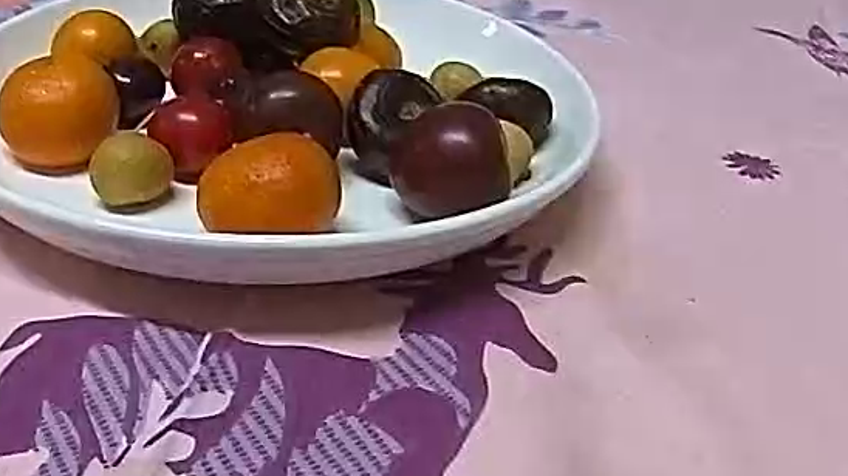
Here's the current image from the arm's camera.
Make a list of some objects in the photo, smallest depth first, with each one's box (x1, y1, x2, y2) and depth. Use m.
- green olive fruit: [88, 130, 175, 210], 0.307 m
- red cherry tomato: [144, 94, 235, 184], 0.319 m
- red cherry tomato: [169, 36, 244, 97], 0.357 m

